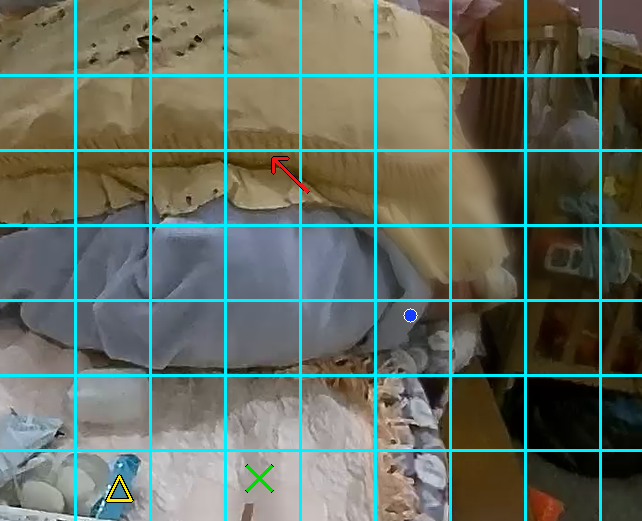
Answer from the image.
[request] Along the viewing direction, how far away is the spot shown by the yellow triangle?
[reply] 0.321 metres.
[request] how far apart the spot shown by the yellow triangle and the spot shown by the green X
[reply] 0.094 metres.
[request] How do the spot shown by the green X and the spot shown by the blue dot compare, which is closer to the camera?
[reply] The spot shown by the green X.
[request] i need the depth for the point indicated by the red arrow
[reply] 0.459 metres.
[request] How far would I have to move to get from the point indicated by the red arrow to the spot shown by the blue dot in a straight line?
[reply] 0.163 metres.
